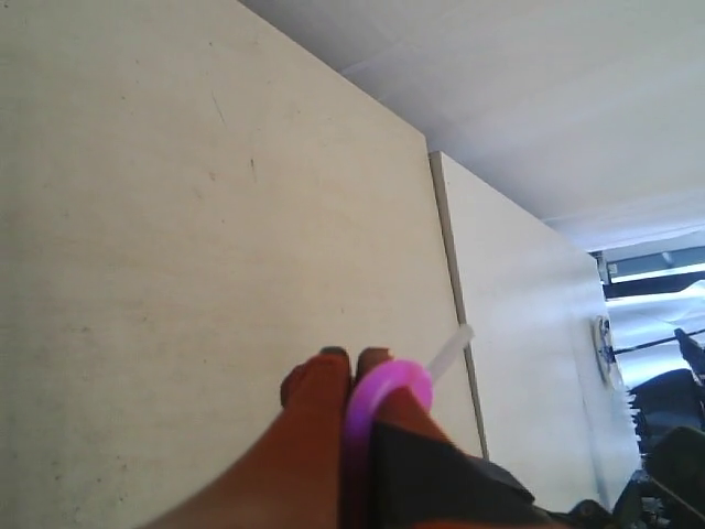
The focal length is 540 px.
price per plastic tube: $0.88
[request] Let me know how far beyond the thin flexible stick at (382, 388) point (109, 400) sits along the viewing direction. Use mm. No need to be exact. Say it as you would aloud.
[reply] two hundred forty-nine millimetres
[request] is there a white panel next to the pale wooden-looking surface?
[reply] yes, there is
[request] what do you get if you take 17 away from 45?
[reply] 28
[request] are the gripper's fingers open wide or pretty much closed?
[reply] the fingers are pretty much closed, with their tips close together.
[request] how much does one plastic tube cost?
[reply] one plastic tube costs $0.88.
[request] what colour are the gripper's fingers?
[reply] the gripper's fingers are orange.
